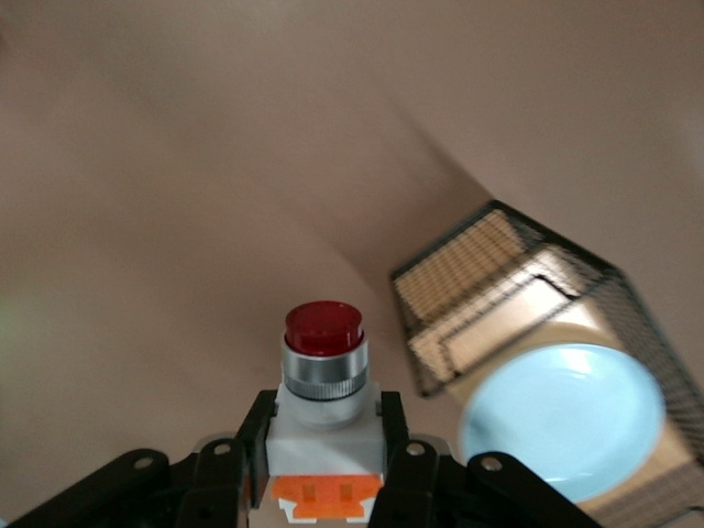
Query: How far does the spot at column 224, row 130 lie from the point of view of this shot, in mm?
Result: 475 mm.
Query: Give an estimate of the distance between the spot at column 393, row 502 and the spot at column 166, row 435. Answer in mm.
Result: 626 mm.
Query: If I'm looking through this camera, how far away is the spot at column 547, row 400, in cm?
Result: 40.7 cm.
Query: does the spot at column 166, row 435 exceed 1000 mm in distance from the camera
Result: No.
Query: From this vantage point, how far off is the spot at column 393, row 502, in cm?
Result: 8.9 cm.
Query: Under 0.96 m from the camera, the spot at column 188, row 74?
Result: Yes.
